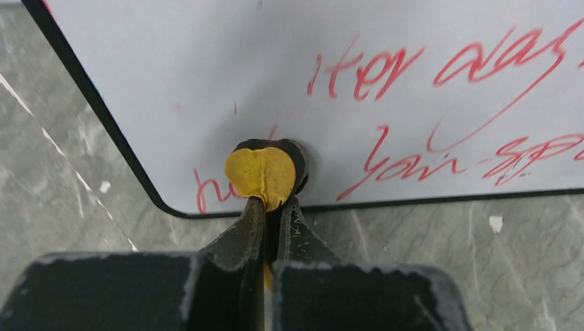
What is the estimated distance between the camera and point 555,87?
0.406 feet

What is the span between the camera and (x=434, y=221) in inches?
7.03

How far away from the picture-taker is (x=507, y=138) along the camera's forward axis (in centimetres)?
14.3

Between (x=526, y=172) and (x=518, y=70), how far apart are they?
72mm

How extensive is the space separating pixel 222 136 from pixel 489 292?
0.17 m

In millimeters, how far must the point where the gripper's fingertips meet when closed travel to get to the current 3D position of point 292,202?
24

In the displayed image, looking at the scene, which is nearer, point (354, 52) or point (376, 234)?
point (354, 52)

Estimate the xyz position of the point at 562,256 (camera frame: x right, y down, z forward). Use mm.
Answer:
(159, 52, 173)

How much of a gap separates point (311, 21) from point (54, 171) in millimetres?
192

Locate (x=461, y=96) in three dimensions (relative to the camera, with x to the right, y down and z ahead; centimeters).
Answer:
(7.2, -3.0, 12.5)

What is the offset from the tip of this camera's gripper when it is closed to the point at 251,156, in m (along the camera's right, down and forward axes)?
(-0.011, -0.022, -0.024)

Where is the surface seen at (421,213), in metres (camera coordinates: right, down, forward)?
(0.079, 0.028, 0.180)

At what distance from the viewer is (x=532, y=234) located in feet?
0.57

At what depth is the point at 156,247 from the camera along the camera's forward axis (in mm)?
181

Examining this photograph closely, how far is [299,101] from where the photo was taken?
4.88 inches

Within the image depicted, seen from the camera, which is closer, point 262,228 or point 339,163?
point 262,228

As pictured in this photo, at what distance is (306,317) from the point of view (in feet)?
0.10

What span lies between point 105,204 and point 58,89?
90 millimetres

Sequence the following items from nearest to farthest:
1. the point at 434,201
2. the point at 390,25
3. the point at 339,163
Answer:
the point at 390,25, the point at 339,163, the point at 434,201

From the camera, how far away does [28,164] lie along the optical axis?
0.19m

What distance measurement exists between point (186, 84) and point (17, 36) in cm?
19.2

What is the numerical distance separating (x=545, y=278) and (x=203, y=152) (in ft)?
0.67

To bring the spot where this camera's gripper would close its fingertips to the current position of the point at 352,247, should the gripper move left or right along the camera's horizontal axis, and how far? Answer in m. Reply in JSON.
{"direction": "right", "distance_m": 0.042}

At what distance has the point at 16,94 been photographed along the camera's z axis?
203 millimetres

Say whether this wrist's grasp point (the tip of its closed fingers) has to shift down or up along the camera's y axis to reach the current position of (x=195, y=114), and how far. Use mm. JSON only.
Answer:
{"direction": "up", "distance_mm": 40}

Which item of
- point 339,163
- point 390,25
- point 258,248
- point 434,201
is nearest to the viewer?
point 258,248
